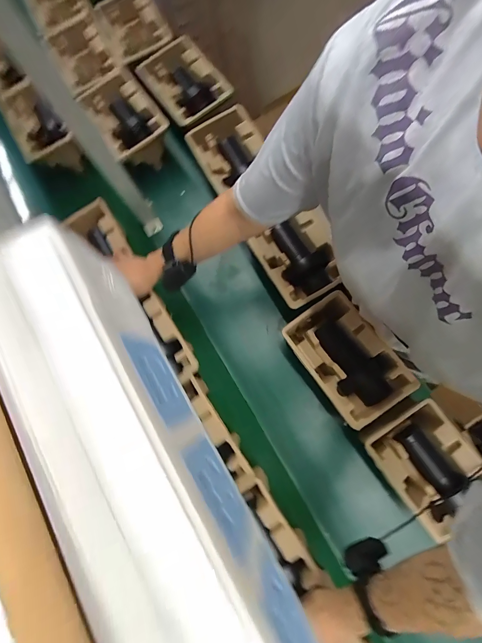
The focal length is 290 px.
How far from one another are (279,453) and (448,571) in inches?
21.91

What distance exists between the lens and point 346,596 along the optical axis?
40.7 cm

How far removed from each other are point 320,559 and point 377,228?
28.95 inches

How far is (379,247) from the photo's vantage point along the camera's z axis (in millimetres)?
270

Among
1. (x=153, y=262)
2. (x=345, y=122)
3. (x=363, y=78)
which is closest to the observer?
(x=363, y=78)

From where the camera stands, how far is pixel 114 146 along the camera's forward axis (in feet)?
2.215

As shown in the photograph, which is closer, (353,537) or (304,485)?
(353,537)

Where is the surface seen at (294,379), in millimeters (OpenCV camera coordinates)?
(179, 195, 968)

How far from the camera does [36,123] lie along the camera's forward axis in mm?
751

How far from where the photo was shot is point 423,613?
0.309 metres

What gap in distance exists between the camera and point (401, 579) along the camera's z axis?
1.143ft

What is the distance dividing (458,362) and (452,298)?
0.245 feet

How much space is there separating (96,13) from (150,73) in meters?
0.216

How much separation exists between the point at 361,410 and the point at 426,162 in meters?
0.465

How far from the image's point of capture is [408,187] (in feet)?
0.701

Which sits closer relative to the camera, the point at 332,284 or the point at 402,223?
the point at 402,223

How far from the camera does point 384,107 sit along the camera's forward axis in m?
0.203

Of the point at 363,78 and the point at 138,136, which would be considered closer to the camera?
the point at 363,78

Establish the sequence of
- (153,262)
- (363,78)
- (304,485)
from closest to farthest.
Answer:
(363,78) → (153,262) → (304,485)

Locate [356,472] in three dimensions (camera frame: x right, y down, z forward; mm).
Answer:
(320, 420, 804)

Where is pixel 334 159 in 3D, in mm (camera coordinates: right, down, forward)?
(80, -139, 249)

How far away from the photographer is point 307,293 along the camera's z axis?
0.627 meters

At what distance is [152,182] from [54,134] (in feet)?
0.763
